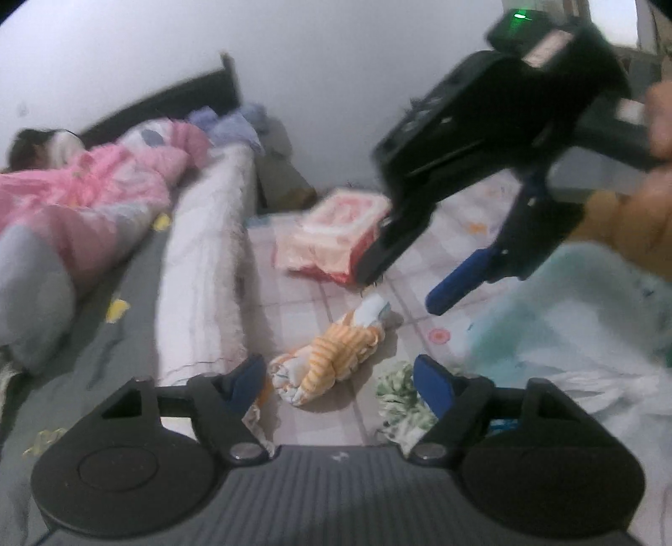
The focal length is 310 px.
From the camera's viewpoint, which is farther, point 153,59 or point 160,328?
point 153,59

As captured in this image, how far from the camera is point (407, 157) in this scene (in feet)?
0.395

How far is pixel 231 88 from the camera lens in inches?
54.44

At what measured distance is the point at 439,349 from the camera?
27.8 centimetres

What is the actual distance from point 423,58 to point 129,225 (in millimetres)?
1885

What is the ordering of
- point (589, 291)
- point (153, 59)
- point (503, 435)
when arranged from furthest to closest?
point (153, 59) → point (589, 291) → point (503, 435)

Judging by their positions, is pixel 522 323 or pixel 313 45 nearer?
pixel 522 323

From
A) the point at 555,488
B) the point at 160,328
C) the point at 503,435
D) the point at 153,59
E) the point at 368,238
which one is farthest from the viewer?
the point at 153,59

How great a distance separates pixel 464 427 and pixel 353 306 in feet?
0.904

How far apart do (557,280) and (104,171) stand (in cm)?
109.3

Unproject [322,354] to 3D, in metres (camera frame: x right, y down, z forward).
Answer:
(-0.013, 0.053, 0.244)

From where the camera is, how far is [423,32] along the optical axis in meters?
1.395

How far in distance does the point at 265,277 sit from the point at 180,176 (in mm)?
587

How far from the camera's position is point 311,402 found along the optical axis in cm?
25.4

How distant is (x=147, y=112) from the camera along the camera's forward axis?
1.303m

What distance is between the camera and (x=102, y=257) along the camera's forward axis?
1.342 ft

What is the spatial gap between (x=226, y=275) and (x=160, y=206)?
427 millimetres

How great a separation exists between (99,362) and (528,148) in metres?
0.417

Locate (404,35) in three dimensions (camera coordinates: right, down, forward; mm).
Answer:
(389, -1506, 1400)

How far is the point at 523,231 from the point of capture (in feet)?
0.525

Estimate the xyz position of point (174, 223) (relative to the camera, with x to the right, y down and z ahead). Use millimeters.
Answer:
(-323, -124, 545)

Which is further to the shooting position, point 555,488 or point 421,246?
point 421,246

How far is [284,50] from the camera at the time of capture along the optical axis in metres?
1.358
